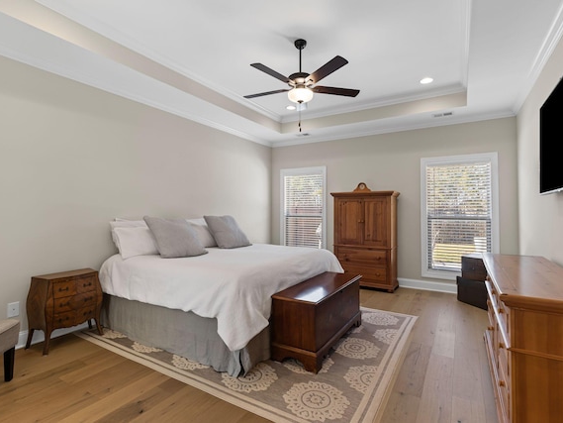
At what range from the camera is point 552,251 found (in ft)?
7.79

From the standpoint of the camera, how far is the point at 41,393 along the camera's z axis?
2087mm

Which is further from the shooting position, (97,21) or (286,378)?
(97,21)

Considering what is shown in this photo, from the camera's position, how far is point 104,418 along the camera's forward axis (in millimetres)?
1826

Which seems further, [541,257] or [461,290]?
[461,290]

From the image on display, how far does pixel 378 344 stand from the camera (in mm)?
2758

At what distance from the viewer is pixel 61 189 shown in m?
3.06

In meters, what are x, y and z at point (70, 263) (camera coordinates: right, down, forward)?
(-2.16, 0.53, 3.12)

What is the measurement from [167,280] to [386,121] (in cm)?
385

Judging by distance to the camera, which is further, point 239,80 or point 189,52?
point 239,80

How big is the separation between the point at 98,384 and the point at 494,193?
502cm

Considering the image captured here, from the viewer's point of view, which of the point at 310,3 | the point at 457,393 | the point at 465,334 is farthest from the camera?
the point at 465,334

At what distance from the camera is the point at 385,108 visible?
4.53 meters

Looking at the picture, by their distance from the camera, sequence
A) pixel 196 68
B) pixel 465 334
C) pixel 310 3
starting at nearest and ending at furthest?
1. pixel 310 3
2. pixel 465 334
3. pixel 196 68

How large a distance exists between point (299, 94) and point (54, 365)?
10.4 ft

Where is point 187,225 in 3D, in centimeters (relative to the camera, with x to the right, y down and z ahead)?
(-115, 17, 372)

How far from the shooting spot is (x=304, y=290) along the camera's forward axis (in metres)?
2.65

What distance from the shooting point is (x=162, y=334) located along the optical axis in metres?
2.69

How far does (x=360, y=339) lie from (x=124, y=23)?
365 centimetres

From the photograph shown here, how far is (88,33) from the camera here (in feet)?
9.00

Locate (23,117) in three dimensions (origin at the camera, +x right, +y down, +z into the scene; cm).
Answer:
(-237, -86, 281)

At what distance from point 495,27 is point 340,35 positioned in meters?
1.26

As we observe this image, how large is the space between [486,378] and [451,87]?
11.5 feet
